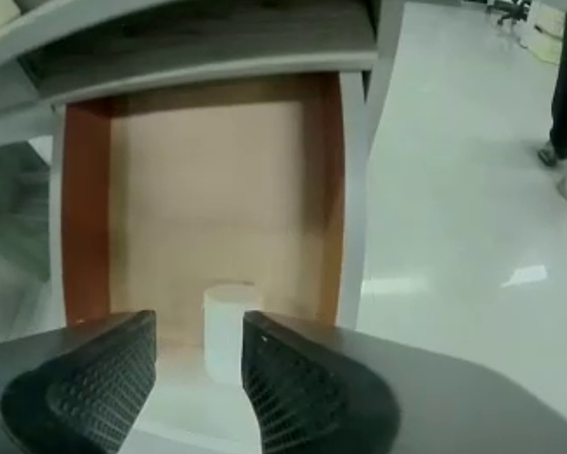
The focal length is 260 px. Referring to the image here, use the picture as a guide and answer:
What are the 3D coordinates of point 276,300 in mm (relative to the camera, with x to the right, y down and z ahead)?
(-4, 49, 179)

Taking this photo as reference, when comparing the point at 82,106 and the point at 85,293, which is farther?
the point at 85,293

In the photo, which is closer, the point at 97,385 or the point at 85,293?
the point at 97,385

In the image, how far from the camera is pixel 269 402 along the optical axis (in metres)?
0.10

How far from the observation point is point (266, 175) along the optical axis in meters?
0.17

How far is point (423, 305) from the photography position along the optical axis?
2.176ft

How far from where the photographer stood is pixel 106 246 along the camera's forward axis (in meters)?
0.18

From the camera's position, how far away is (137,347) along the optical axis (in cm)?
9.1

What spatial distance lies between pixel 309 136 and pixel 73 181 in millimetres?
162

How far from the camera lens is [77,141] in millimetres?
133

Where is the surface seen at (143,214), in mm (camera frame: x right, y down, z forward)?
(-103, -7, 176)

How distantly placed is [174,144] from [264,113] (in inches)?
2.65

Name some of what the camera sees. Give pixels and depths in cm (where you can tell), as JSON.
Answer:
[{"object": "open wooden desk drawer", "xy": [84, 201], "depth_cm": 14.8}, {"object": "small white cylinder", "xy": [229, 317]}]

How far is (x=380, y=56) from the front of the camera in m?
0.10

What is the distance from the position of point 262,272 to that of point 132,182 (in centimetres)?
11.7

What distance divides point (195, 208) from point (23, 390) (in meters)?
0.15

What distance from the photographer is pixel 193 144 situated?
0.543ft

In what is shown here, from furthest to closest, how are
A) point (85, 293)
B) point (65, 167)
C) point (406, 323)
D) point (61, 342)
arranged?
1. point (406, 323)
2. point (85, 293)
3. point (65, 167)
4. point (61, 342)
